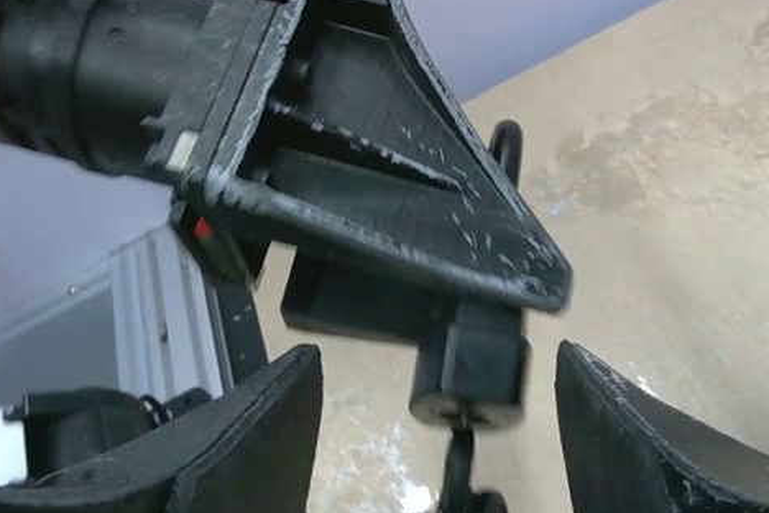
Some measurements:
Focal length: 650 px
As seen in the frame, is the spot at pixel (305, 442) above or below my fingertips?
below
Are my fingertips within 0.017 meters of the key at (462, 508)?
nope
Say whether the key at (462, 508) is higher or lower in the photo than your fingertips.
lower
